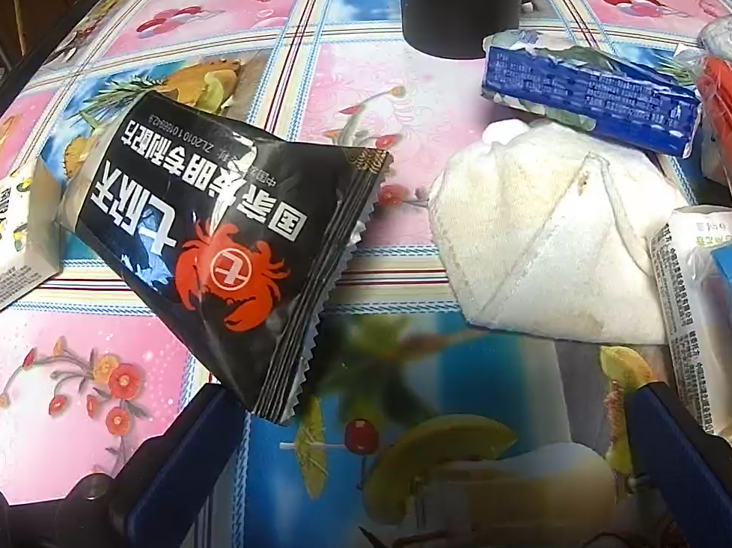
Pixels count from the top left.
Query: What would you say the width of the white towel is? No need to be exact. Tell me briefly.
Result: The breadth of the white towel is about 64 mm.
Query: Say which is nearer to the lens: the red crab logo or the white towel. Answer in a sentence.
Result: Looking at the red crab logo and the white towel, the camera sits closer to the red crab logo.
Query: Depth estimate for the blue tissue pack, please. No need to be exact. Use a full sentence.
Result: The camera's distance to the blue tissue pack comes out to 130 mm.
